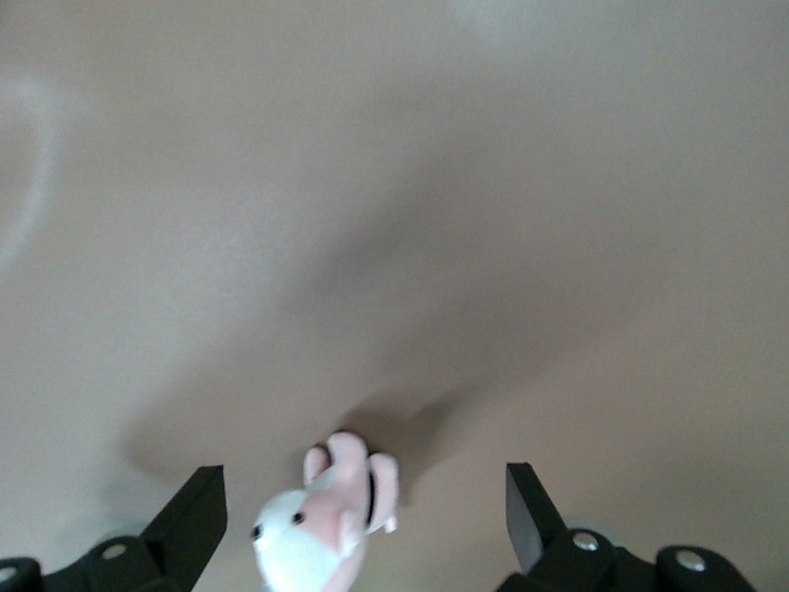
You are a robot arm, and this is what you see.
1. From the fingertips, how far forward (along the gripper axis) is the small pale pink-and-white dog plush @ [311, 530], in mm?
270
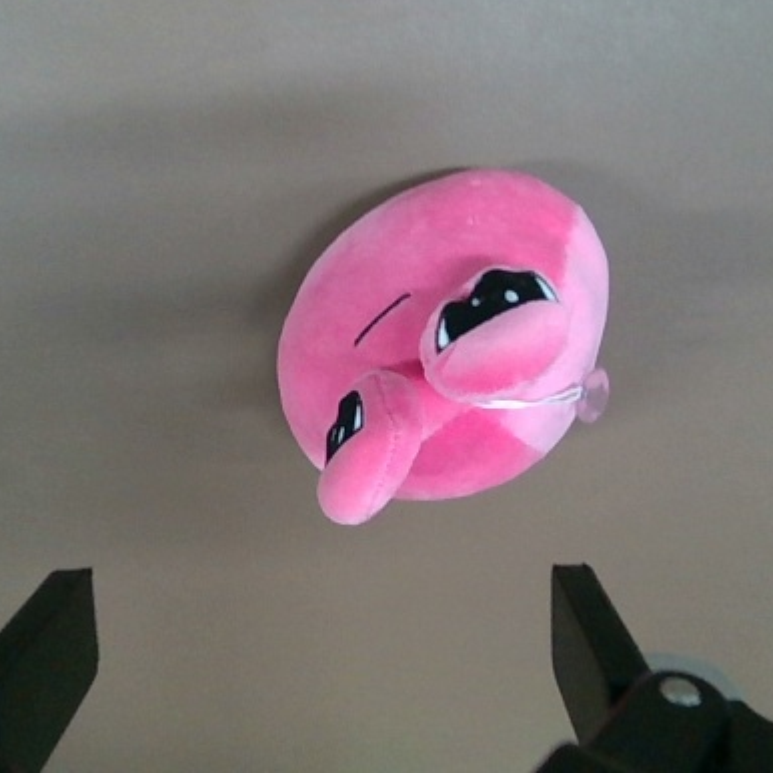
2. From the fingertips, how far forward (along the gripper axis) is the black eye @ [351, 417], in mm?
145
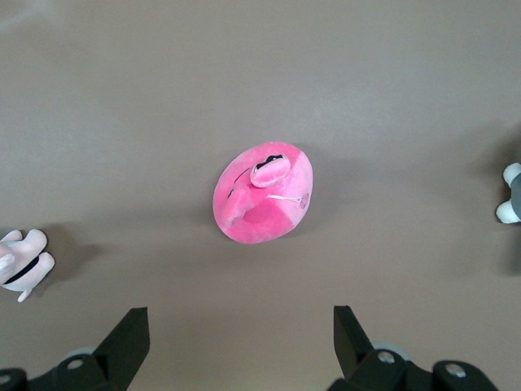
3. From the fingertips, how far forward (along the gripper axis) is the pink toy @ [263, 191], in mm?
291
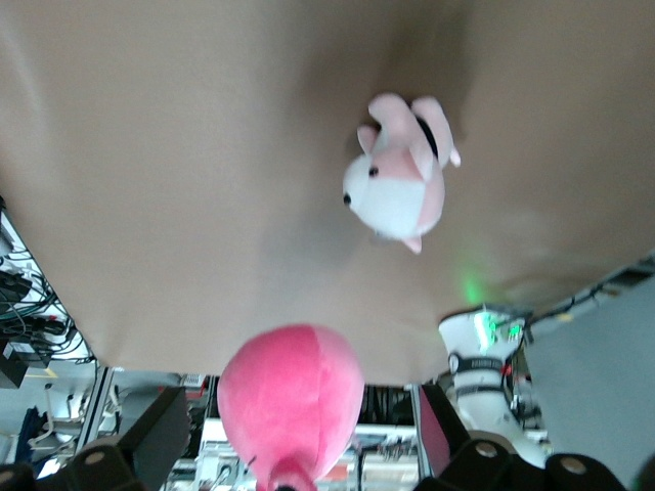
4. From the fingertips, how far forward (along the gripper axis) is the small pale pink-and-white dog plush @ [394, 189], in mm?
263
